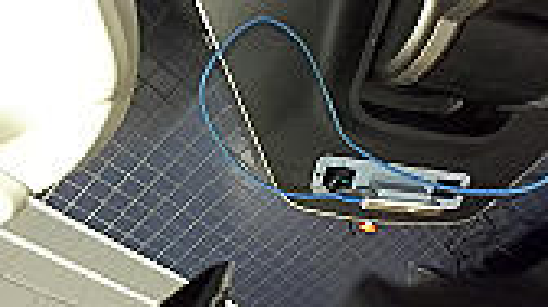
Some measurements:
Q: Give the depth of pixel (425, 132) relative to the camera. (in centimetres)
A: Pixel (425, 132) is at a depth of 33.4 cm.
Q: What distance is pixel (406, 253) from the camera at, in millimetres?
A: The distance from the camera to pixel (406, 253) is 950 mm.
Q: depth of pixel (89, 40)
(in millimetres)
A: Pixel (89, 40) sits 174 mm from the camera.
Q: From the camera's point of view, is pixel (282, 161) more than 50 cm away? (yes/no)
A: No
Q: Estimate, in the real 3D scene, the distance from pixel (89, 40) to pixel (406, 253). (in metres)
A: The Euclidean distance from pixel (89, 40) to pixel (406, 253) measures 1.024 m.
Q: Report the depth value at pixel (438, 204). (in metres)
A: The z-distance from the camera to pixel (438, 204) is 0.369 m.
